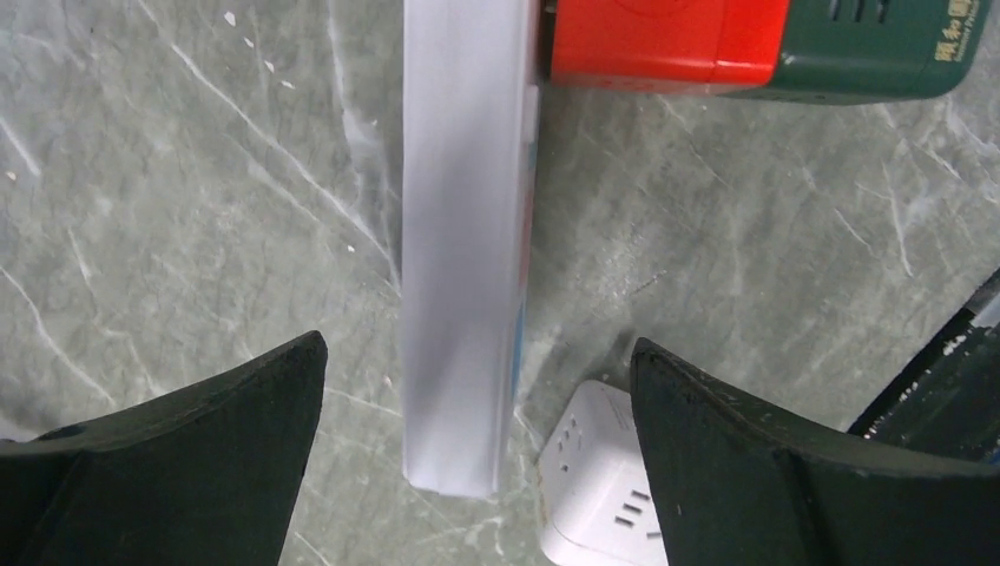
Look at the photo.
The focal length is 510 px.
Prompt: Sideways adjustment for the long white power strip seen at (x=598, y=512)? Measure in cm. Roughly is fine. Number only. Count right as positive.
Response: 4

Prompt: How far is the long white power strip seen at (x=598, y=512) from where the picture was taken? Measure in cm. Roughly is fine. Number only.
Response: 19

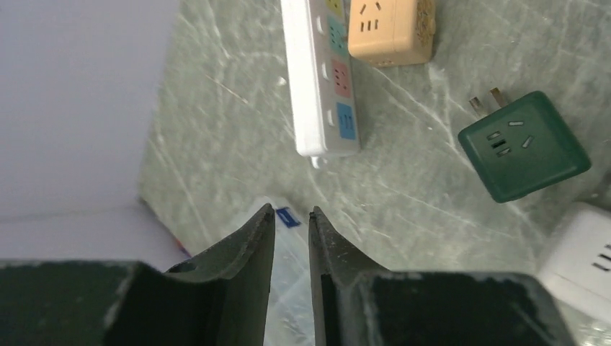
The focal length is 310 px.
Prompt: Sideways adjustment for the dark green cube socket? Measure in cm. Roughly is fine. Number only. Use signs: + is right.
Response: 14

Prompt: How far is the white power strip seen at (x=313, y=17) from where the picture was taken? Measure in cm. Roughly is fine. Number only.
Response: 26

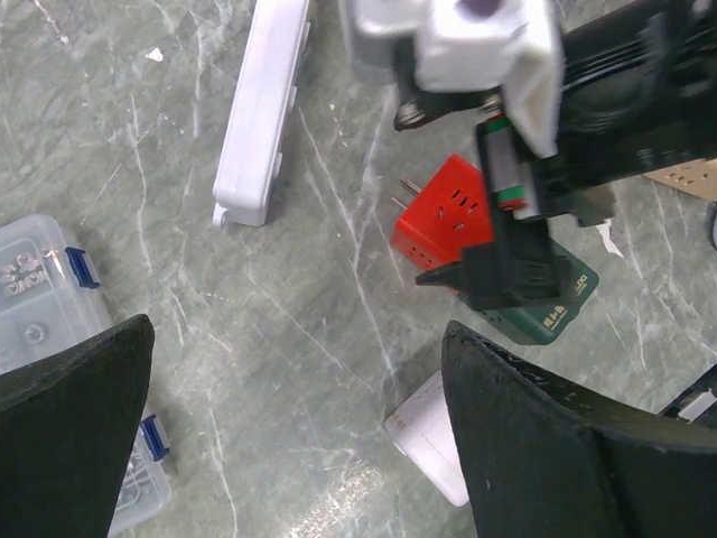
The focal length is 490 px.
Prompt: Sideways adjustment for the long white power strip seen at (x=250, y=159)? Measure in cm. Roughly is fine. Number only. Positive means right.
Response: -3

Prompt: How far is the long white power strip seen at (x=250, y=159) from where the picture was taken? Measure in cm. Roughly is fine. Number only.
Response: 27

